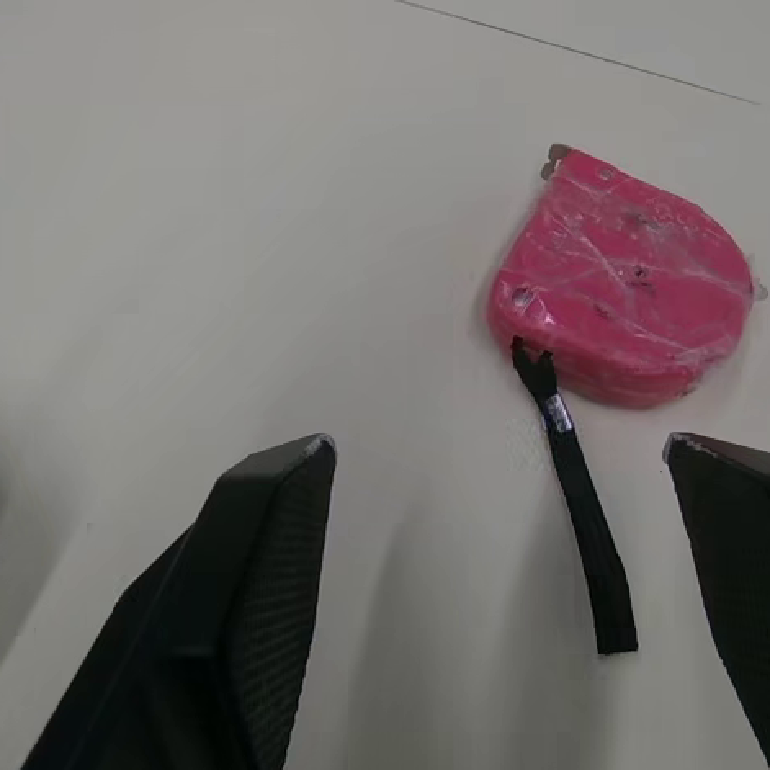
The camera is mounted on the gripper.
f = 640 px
1. check: width of the pink teardrop-shaped tape measure at (x=626, y=319) < 3.4 in? Return a boolean.
true
